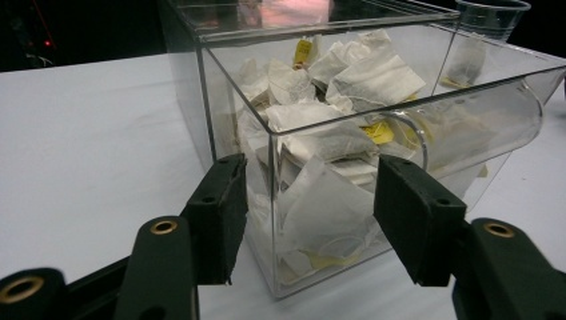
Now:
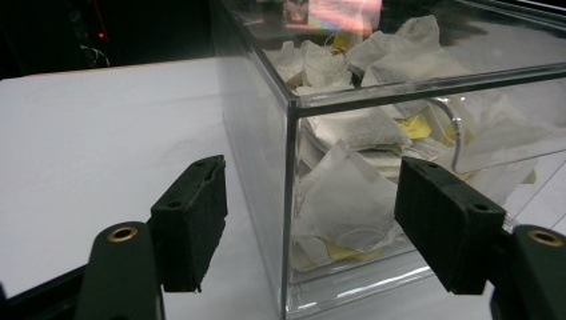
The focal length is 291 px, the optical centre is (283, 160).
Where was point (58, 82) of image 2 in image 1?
[17, 77]
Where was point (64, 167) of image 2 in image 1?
[37, 142]
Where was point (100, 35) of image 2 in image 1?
[47, 43]
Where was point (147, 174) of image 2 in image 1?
[112, 141]
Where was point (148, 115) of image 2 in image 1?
[109, 100]
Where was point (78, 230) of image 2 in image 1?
[57, 182]
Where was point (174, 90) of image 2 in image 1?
[131, 80]
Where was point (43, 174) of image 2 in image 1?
[18, 147]
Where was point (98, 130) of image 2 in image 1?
[64, 113]
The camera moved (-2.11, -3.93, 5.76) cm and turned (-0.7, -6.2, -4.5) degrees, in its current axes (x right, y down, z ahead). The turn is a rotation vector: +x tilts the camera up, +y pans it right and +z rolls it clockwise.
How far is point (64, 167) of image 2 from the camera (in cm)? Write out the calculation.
In image 1: (37, 142)
Lens distortion: small
With the camera's turn undone = (37, 142) rotated by (0.7, 6.2, 4.5) degrees = (88, 123)
Disparity in y = 123 - 167 = -44 px
Pixels from centre = 123 - 160 = -37 px
Depth = (focal length * move down - pixels from centre * move ahead) / disparity = (291 * (-3.93) - (-37) * 5.76) / (-44) = (-1143.63 - (-213.12)) / (-44) = -930.51 / (-44) = 21.1 cm
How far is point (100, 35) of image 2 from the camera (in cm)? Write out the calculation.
In image 1: (47, 43)
Lens distortion: small
With the camera's turn undone = (47, 43) rotated by (0.7, 6.2, 4.5) degrees = (103, 32)
Disparity in x = 103 - 100 = 3 px, too small to triangulate
Depth ≈ 161.6 cm
